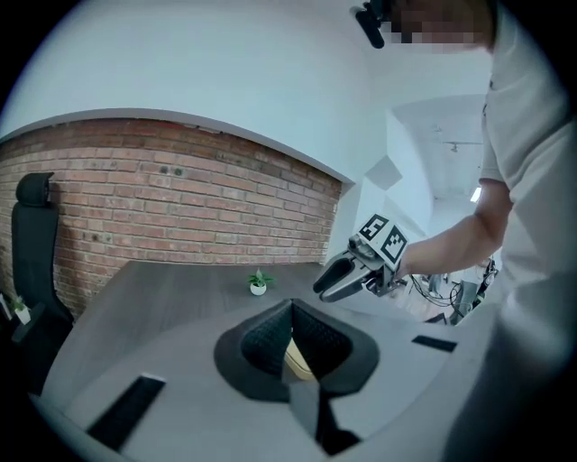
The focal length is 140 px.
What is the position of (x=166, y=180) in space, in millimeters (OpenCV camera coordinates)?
(-567, -240, 484)

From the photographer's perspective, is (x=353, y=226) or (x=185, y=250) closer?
(x=185, y=250)

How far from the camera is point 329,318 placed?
0.072 meters

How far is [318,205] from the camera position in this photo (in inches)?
37.94

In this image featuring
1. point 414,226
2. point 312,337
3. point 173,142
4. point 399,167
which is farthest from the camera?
point 414,226

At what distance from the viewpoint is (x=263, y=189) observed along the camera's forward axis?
0.740 meters

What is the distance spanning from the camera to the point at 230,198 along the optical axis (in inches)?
25.97

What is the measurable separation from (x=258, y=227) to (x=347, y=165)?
729 mm

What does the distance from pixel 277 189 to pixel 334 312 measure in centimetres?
69.3

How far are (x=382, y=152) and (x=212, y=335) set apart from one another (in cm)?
125.0

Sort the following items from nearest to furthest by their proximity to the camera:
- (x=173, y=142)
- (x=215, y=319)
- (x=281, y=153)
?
1. (x=215, y=319)
2. (x=173, y=142)
3. (x=281, y=153)

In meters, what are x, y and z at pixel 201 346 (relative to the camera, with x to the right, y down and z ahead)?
(-0.211, 0.278, 0.239)

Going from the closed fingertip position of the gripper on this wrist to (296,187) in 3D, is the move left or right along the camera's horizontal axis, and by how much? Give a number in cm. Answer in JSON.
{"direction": "right", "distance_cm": 4.3}

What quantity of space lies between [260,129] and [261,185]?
0.290 meters

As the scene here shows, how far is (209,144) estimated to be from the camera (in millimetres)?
544

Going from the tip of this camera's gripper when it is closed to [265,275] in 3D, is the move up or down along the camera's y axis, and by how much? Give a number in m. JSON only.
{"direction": "down", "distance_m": 0.129}

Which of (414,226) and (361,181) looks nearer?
(361,181)

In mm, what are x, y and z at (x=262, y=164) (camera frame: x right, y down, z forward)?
(-141, -376, 702)

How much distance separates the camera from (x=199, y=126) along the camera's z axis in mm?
492

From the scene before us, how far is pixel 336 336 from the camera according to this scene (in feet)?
0.200

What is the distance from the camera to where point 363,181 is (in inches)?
34.40

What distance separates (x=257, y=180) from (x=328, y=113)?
2.064 ft

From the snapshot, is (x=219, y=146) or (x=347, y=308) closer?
(x=347, y=308)

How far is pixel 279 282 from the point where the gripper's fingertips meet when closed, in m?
0.578

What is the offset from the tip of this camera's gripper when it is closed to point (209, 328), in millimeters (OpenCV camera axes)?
(-226, 216, 189)

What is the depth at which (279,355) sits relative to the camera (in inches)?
3.12

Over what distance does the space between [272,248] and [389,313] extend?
72.4 cm
